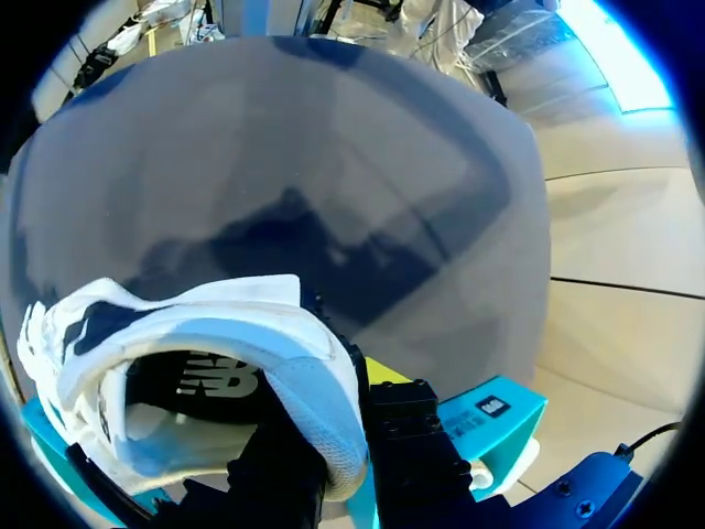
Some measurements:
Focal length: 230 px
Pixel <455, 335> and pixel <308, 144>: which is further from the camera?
pixel <455, 335>

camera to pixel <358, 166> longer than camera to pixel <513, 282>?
No

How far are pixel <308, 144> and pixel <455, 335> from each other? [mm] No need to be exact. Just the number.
355

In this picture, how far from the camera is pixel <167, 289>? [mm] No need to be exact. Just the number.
213

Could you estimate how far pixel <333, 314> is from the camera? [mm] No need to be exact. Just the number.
278

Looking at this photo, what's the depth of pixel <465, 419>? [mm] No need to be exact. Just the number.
292

